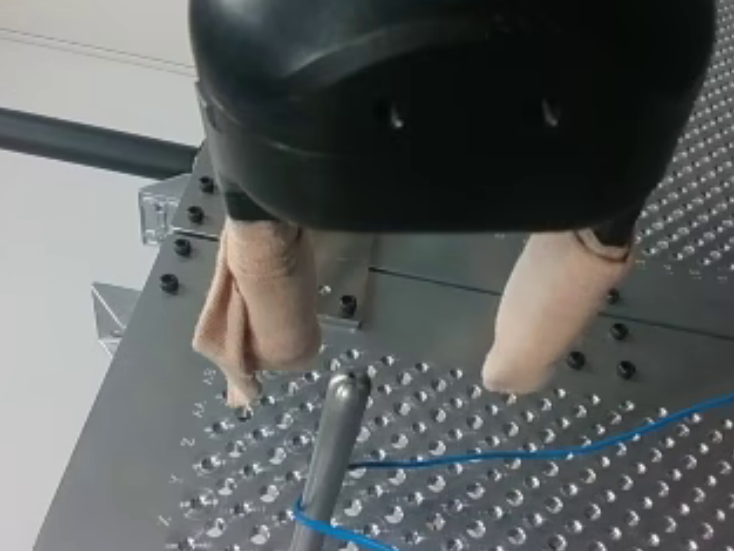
Prompt: Depth-wise, which is further back, the point at (34,402) or the point at (205,233)?
Response: the point at (34,402)

Prompt: In this photo, does the point at (109,125) lie less than 3300 mm from the point the shot was taken from? Answer yes or no.
Response: yes

Prompt: The point at (34,402) to the post at pixel (327,463), how far, in millimeters?
Response: 1109 mm

Prompt: Can you tell how far the post at pixel (327,463) is from the camera, in millimeters?
Response: 216 mm

Prompt: distance the point at (383,451) and the point at (5,31)
(Unit: millimeters)
Response: 1704 mm

Prompt: In terms of distance from the camera, does the point at (383,451) exceed the point at (5,31)? Answer yes or no.
Response: no

Prompt: Roughly how far is the point at (467,465) from the point at (109,125) in the actual scene, in millimeters?
Response: 1411 mm

Prompt: Camera-to-point at (411,472) range, in millimeters?
Response: 354 mm

